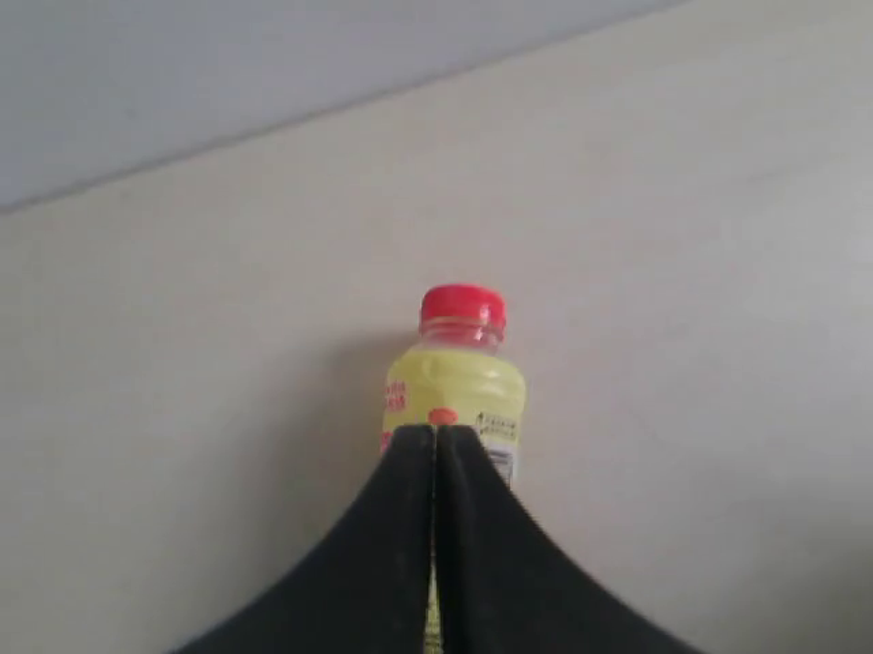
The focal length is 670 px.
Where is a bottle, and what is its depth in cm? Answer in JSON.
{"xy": [450, 380], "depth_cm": 27.1}
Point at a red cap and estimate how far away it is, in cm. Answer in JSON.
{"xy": [453, 300], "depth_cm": 29.6}
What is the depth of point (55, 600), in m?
0.30
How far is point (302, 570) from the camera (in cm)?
7.3
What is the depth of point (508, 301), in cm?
35.3
